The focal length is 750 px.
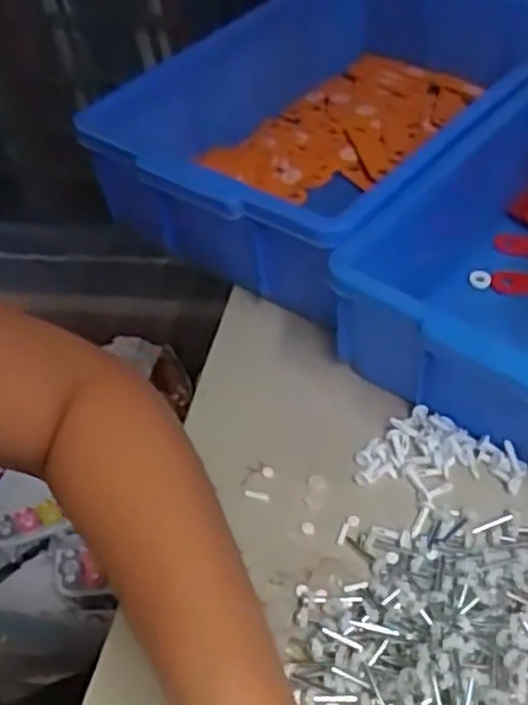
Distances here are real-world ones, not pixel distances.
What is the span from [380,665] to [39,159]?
1.028 metres

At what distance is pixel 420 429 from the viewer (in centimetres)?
48.1

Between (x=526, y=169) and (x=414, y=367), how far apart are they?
25.4 centimetres

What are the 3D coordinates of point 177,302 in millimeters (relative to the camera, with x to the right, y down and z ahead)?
(-124, -66, 1214)

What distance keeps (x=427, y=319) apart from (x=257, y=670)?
21.8 cm

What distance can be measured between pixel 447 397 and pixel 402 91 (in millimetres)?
397

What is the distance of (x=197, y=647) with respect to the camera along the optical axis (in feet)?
1.013

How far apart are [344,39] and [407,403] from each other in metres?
0.430

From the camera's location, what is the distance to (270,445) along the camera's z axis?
49.9cm

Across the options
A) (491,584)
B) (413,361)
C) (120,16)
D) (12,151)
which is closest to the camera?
(491,584)

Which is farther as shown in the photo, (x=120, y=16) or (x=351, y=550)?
(x=120, y=16)

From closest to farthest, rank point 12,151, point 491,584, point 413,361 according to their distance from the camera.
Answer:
point 491,584
point 413,361
point 12,151

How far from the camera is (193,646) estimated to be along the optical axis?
309mm

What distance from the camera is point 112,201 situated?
0.654 meters

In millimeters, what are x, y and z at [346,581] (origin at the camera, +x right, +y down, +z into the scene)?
(48, 132, 414)

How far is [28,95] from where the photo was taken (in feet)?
3.817

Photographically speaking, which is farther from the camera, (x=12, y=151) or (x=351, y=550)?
(x=12, y=151)

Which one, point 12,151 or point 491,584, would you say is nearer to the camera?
point 491,584

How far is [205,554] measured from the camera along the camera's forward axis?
341mm

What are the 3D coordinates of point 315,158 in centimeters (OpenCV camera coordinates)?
(5.1, -16.3, 70.3)

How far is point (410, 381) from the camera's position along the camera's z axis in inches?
18.90

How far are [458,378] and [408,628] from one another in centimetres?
14.6

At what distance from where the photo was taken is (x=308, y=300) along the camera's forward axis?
55.2cm
